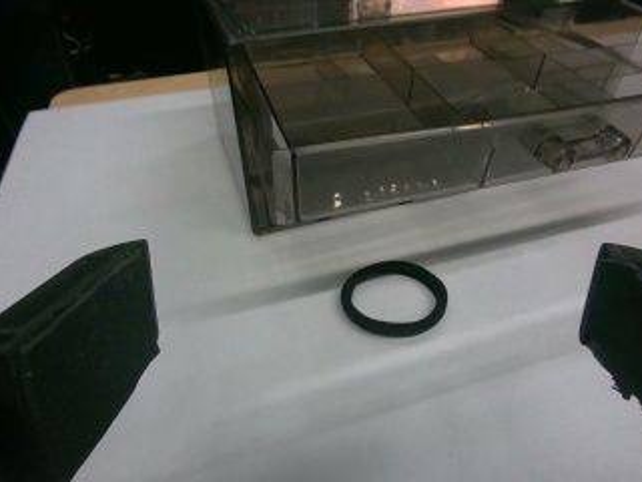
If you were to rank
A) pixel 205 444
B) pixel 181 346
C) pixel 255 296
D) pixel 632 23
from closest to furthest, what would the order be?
1. pixel 205 444
2. pixel 181 346
3. pixel 255 296
4. pixel 632 23

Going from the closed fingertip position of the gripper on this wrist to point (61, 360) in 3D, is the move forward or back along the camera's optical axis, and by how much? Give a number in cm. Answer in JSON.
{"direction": "back", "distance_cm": 5.2}

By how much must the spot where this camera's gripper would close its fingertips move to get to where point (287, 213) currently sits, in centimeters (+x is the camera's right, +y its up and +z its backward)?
(-2.2, 1.7, -3.2)

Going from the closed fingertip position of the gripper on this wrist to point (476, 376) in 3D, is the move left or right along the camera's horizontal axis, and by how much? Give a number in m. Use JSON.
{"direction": "right", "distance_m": 0.054}

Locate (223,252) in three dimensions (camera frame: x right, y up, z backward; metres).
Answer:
(-0.054, -0.006, -0.241)

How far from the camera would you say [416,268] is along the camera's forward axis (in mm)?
225

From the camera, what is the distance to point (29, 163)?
1.018ft

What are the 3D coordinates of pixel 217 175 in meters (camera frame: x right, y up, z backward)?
(-0.070, 0.044, -0.295)

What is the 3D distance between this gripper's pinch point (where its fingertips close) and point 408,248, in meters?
0.132

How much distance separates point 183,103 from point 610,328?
1.214 ft

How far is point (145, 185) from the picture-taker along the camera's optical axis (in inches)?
11.33

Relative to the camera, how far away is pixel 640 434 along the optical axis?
163mm

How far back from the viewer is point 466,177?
0.159 m

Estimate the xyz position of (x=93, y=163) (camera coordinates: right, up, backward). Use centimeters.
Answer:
(-16.1, 5.5, -30.9)

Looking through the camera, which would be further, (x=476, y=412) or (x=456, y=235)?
(x=456, y=235)

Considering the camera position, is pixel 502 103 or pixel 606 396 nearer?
pixel 606 396

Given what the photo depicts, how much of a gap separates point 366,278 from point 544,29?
193mm

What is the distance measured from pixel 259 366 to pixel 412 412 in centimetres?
6.6

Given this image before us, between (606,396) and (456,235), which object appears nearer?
(606,396)

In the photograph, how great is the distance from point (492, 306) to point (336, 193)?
4.37 inches

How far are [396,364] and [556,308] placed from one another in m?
0.086

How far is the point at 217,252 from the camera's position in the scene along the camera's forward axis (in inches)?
9.51

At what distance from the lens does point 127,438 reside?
0.549 ft

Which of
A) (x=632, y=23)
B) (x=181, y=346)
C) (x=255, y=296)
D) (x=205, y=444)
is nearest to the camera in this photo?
(x=205, y=444)

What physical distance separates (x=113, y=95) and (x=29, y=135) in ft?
0.386

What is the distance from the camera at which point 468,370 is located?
18.4 centimetres

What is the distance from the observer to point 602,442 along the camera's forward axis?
161mm
